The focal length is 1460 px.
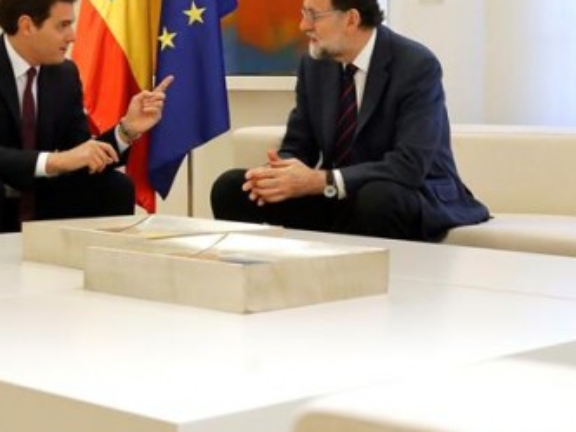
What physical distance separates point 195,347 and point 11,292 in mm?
582

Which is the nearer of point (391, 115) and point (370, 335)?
point (370, 335)

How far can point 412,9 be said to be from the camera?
19.7ft

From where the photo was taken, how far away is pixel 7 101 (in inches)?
172

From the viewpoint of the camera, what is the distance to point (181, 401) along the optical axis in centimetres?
137

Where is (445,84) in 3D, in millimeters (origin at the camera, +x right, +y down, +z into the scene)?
(637, -536, 5945)

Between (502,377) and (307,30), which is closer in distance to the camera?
(502,377)

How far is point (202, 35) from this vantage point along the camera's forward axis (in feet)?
17.4

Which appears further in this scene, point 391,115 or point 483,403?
point 391,115

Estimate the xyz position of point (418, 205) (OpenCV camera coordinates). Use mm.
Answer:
(367, -29, 4103)

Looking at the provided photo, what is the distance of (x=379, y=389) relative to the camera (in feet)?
2.09

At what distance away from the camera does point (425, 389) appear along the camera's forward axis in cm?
64

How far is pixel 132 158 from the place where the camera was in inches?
211

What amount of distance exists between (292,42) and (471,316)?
15.3 ft

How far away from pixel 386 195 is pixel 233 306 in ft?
6.85

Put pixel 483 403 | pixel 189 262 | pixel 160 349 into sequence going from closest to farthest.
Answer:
pixel 483 403 → pixel 160 349 → pixel 189 262

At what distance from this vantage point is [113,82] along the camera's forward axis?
552cm

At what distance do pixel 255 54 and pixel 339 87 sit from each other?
242 cm

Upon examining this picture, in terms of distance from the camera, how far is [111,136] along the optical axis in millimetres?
4455

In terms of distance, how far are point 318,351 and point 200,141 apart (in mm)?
3648

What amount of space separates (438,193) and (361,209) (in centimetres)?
25

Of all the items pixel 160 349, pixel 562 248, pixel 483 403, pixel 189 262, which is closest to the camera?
pixel 483 403

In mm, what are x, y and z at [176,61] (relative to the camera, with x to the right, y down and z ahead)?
(-409, -564, 5318)
